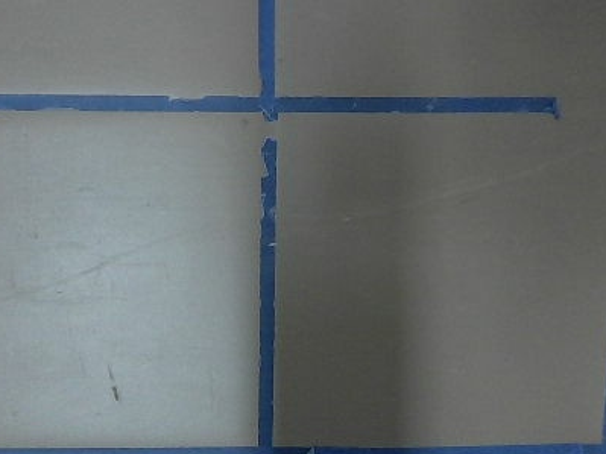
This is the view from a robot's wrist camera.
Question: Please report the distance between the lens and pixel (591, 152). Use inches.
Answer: 18.6

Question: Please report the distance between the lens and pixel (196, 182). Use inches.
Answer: 17.8

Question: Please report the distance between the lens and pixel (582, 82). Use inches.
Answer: 18.3

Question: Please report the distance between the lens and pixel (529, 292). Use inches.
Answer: 19.1

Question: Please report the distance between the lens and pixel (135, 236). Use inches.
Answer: 17.8

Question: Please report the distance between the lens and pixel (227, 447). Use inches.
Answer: 19.0

